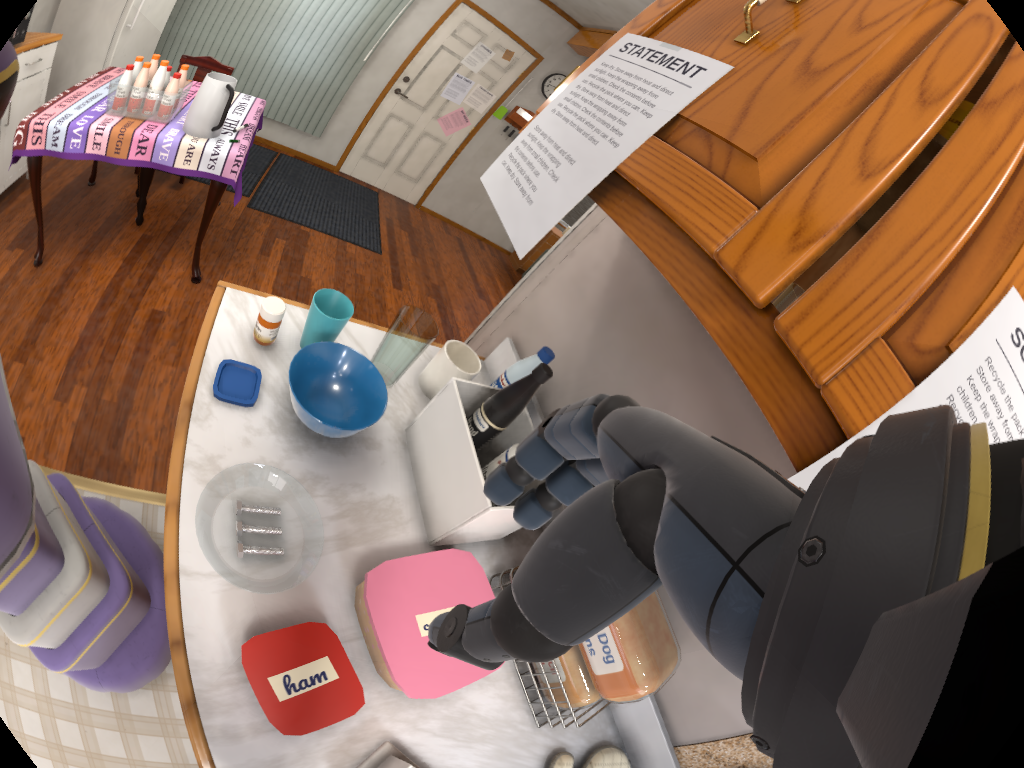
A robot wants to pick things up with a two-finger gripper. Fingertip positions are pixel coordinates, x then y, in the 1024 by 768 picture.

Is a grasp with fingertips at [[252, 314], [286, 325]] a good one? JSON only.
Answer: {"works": true}

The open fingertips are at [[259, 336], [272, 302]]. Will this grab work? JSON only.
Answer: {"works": true}

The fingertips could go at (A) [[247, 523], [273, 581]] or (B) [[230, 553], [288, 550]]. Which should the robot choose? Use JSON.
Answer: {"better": "B", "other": "blocked"}

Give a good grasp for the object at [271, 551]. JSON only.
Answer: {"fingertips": [[231, 553], [287, 549]]}

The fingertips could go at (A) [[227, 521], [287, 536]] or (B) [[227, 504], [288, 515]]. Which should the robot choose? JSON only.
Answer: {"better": "B", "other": "slips"}

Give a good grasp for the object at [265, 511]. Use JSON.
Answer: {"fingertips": [[227, 502], [288, 521]]}

